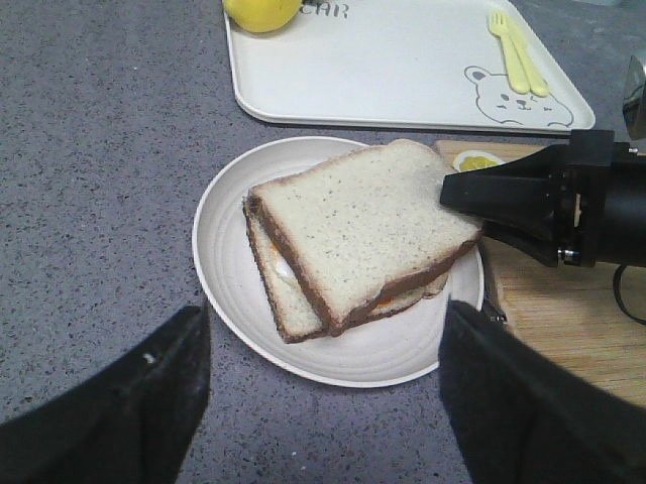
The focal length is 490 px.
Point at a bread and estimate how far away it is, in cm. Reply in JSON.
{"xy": [359, 226], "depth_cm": 30.2}
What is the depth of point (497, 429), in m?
0.085
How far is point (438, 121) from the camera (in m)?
0.460
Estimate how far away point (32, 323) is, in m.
0.278
